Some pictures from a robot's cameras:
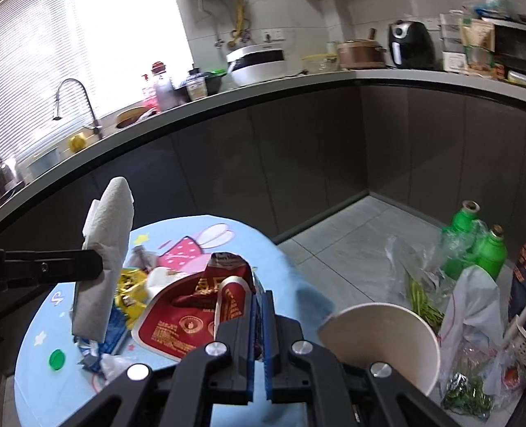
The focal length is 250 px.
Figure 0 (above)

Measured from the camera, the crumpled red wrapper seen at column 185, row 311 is 0.14 m away.
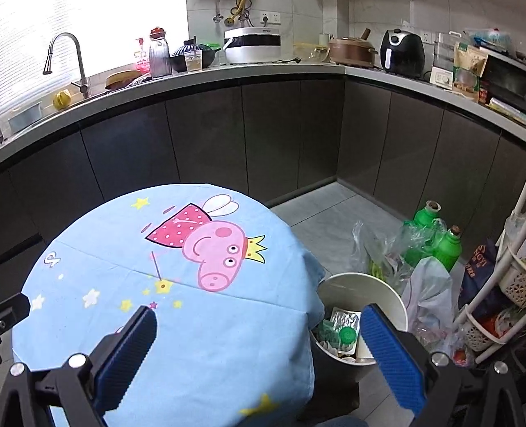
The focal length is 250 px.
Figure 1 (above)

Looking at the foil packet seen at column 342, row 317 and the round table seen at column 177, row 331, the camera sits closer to the round table.
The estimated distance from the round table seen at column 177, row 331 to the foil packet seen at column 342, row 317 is 0.35 m.
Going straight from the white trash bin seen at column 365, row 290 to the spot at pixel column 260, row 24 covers 1.75 m.
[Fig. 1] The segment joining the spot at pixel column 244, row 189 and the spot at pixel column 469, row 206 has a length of 1.16 m.
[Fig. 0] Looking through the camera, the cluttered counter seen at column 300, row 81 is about 1.06 m away.
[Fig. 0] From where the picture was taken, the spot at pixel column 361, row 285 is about 0.97 m away.
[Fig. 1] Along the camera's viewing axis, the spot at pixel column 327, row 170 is 1.61 m out.
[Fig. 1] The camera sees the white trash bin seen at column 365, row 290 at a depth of 0.48 m.
